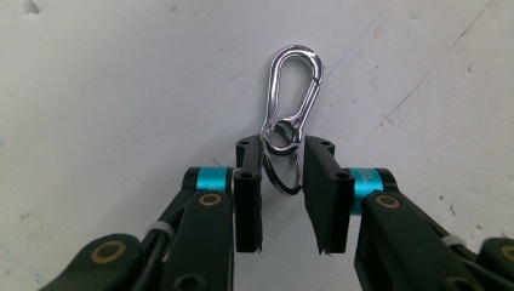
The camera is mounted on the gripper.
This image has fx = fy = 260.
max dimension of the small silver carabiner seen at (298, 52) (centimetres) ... 4.8
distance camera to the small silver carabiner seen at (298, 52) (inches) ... 4.5
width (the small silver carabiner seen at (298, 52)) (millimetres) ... 20
